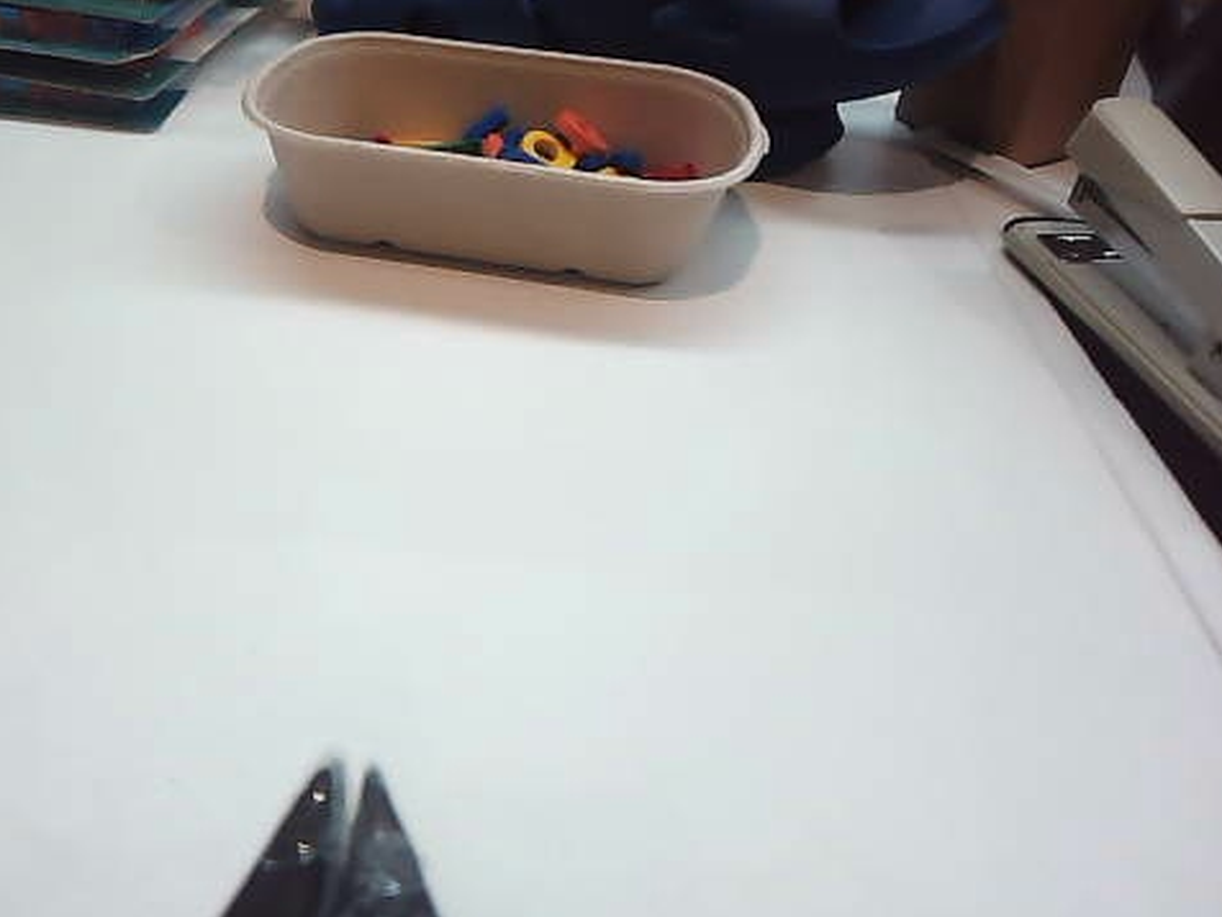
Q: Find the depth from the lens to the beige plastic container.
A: ~47.5 cm
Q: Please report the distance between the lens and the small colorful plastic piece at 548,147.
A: ~46.7 cm
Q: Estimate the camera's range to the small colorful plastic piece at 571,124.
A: ~46.9 cm
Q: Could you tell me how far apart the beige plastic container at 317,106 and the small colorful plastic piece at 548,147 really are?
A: ~9.6 cm
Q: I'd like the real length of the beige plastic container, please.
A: ~15.9 cm
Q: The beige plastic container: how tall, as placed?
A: ~4.7 cm
